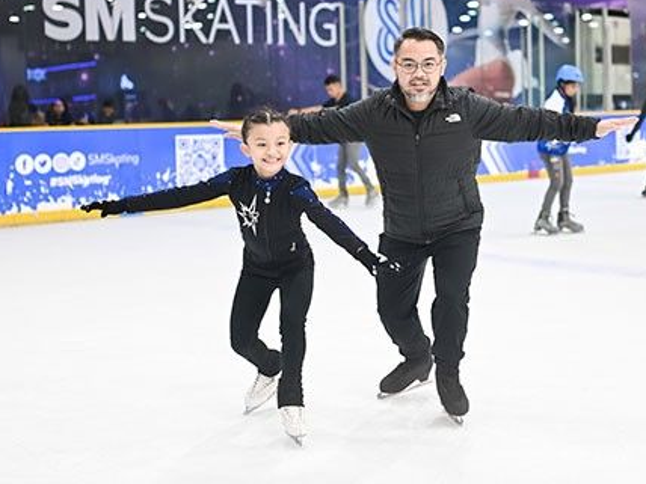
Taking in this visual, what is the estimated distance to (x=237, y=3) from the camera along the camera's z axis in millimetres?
16136

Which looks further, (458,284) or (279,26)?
(279,26)

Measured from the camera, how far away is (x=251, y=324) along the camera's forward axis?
3.91m

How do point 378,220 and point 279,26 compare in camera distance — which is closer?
point 378,220

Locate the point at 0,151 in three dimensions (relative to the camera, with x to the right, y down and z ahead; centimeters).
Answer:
(-307, -87, 1094)

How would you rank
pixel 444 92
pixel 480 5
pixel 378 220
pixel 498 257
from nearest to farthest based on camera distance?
pixel 444 92 < pixel 498 257 < pixel 378 220 < pixel 480 5

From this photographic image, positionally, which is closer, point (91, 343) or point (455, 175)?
point (455, 175)

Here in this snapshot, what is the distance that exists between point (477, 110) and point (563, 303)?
2584 millimetres

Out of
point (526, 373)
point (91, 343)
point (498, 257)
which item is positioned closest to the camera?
point (526, 373)

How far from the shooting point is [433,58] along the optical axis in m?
3.63

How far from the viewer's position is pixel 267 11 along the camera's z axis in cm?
1642

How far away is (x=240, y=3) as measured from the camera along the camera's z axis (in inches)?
636

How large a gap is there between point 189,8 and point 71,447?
41.0 feet

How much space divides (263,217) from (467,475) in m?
1.09

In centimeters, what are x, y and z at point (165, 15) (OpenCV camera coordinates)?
(-215, -310, 1535)

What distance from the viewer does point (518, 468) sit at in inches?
131

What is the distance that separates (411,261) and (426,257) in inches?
3.3

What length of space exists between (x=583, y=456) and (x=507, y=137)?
1.11 metres

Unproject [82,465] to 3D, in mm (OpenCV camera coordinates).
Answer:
(-734, 683, 3536)

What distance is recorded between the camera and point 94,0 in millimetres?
14664

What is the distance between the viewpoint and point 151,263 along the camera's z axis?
8.09 meters

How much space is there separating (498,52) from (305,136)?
12.8 m

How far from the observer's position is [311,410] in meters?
4.10
